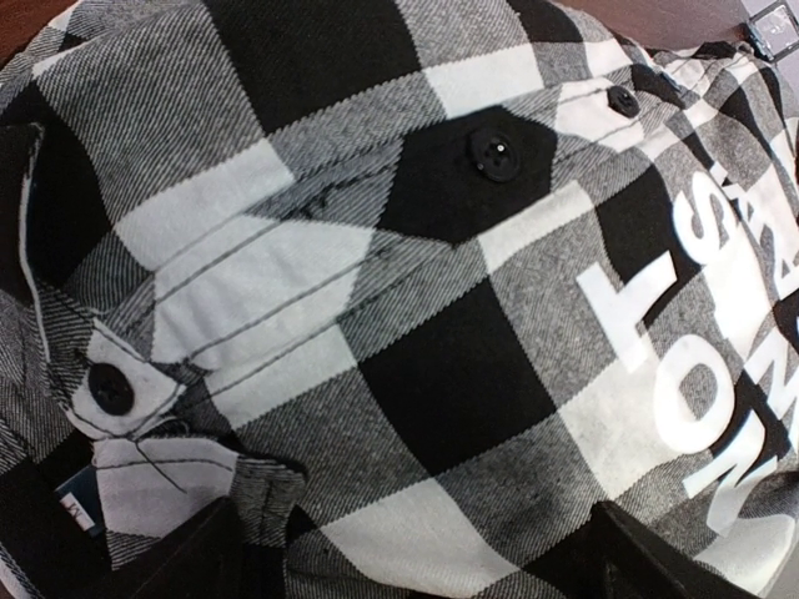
Suppose a half-photo thumbnail must exclude the black button at (109, 387). Which half, left or right, should it show? Answer: right
Counting the black button at (109, 387) and the clothing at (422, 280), how many lie further left in the image than the clothing: one or none? Answer: one
